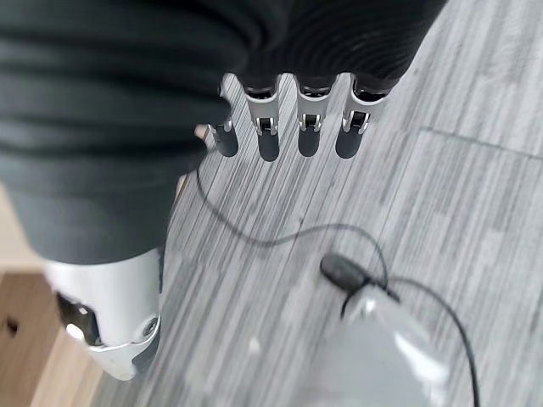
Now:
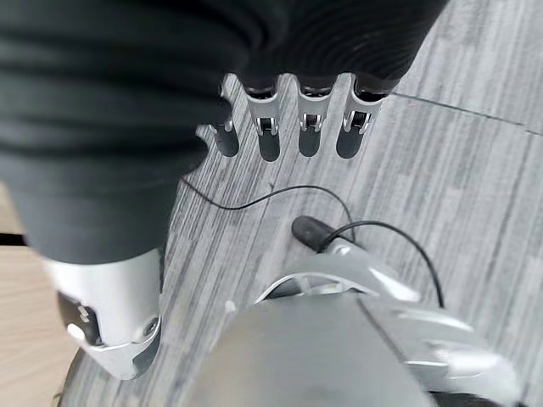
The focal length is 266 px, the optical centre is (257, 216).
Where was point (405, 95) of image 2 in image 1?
[443, 131]
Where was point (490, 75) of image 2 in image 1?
[532, 114]
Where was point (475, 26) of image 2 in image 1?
[515, 62]
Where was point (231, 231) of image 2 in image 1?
[258, 266]
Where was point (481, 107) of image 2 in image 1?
[523, 146]
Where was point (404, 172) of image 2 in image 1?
[440, 211]
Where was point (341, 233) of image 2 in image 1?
[372, 273]
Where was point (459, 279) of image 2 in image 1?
[500, 329]
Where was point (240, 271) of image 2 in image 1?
[266, 307]
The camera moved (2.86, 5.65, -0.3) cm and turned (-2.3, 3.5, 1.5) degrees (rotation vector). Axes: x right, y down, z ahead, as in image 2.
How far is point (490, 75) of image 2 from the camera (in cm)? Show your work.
Match in image 1: (532, 114)
Lens distortion: too large to triangulate
Estimated depth ≈ 58.6 cm
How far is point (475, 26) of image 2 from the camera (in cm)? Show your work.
Match in image 1: (515, 62)
Lens distortion: too large to triangulate
Estimated depth ≈ 60.0 cm
